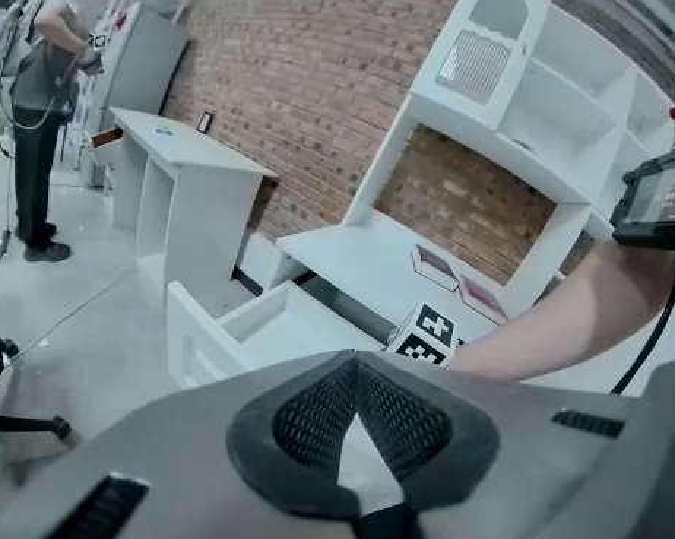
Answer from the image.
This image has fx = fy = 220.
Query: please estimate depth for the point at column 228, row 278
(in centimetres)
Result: 134.5 cm, roughly.
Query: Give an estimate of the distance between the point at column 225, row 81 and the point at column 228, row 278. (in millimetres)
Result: Best guess: 1351 mm.
